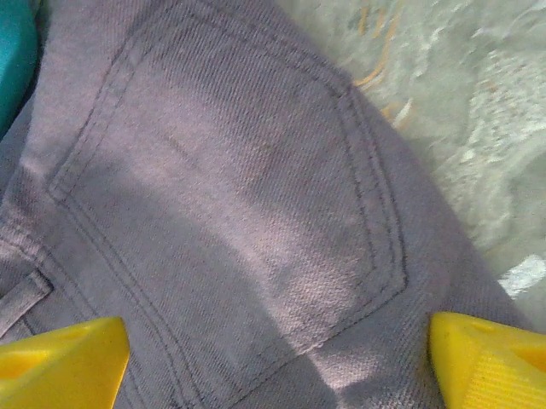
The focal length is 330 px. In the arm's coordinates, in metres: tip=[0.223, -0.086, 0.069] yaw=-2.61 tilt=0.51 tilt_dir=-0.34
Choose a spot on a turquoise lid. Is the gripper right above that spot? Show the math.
Turquoise lid: pixel (18, 29)
Spot straight below the gripper: (299, 304)
Error right in the image ≈ -0.141 m
Error up in the image ≈ 0.120 m
Image right, in the arm's axes = (cos(yaw), sin(yaw)) = (cos(-2.61), sin(-2.61)) = (-0.862, -0.507)
Image up, in the arm's axes = (-sin(yaw), cos(yaw)) = (0.507, -0.862)
Move = error right × image right + error up × image up = -0.141 × (-0.862, -0.507) + 0.120 × (0.507, -0.862) = (0.182, -0.032) m
New position = tip + move = (0.223, -0.086) + (0.182, -0.032) = (0.405, -0.118) m
Distance to move = √(0.182² + (-0.032)²) = 0.185 m
Lined up (within 0.02 m)? 0.185 ≥ 0.02, so no
